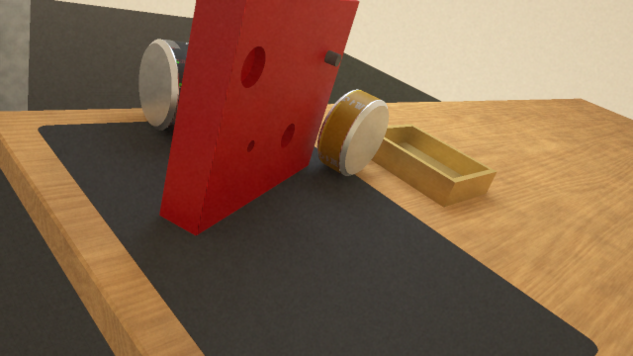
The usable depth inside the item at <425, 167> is 24 mm.
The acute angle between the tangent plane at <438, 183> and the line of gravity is 0 degrees.
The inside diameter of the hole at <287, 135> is 23 mm.
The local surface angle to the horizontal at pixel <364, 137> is 90 degrees.
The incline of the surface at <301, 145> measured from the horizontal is 90 degrees.
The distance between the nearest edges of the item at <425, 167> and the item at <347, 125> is 20 mm.
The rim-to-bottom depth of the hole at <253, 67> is 9 mm.
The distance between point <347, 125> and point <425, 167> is 113 mm.
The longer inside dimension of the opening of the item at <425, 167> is 116 mm.
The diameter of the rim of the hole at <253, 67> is 28 mm.
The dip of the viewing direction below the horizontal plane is 25 degrees.
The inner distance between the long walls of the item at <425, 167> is 86 mm.
